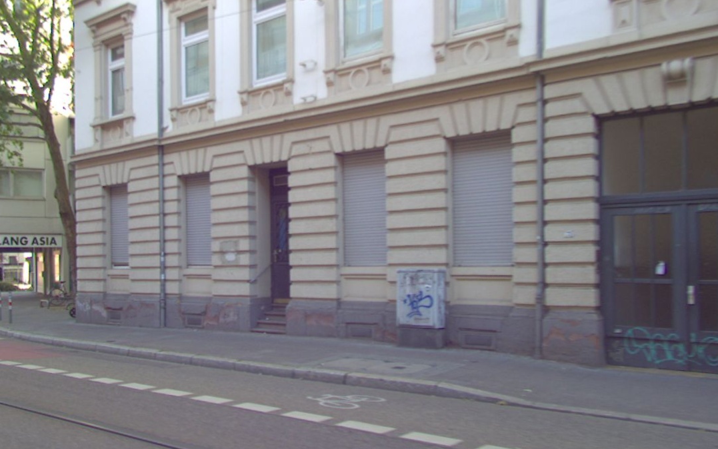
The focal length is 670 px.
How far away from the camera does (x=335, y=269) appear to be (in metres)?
12.7

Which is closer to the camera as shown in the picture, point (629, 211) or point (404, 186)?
point (629, 211)

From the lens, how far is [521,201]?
35.7 ft

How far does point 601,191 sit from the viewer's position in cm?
1022

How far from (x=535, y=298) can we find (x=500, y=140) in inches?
101

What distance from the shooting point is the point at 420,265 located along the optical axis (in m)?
11.8

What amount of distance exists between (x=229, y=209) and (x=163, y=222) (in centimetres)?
207

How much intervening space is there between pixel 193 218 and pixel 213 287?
67.3 inches

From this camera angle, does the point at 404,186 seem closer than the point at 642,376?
No

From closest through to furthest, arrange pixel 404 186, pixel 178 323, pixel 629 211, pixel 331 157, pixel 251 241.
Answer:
1. pixel 629 211
2. pixel 404 186
3. pixel 331 157
4. pixel 251 241
5. pixel 178 323

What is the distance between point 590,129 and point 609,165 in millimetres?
613

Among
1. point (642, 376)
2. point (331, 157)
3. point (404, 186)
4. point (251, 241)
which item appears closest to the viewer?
point (642, 376)

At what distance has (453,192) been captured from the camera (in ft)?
38.2

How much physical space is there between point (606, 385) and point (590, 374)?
859mm

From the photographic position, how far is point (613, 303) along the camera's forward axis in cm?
1022

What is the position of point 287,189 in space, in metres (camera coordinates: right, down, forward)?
(-1.56, -0.74, 14.33)

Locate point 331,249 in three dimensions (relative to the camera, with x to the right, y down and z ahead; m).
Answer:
(-0.54, 0.46, 12.81)

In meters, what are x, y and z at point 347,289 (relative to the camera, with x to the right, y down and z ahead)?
(-0.24, 1.20, 12.73)

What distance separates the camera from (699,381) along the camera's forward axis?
29.4ft

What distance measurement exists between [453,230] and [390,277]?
1.47m

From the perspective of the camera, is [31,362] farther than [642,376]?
Yes

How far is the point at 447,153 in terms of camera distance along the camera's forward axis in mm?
11627

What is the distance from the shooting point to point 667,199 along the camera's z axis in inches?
391
